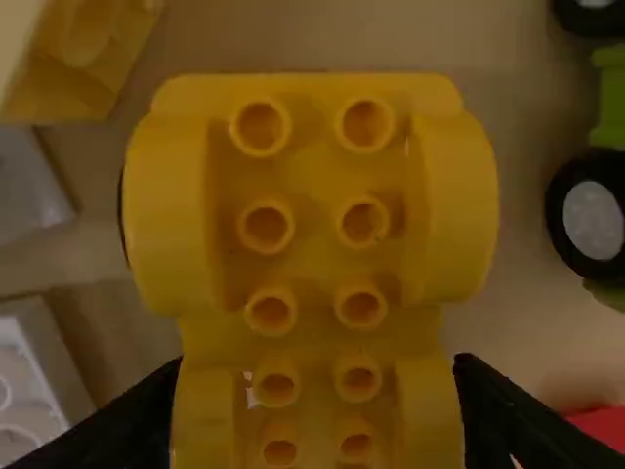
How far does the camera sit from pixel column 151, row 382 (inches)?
The camera is 3.0 inches from pixel column 151, row 382.
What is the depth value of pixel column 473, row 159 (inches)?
2.4 inches or so.
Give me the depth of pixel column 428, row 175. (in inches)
2.4 inches.
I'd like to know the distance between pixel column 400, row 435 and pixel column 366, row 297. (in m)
It's about 0.029 meters.
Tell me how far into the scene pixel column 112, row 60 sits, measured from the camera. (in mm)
I'd estimate 70 millimeters.
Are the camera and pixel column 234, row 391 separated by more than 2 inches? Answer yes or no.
yes
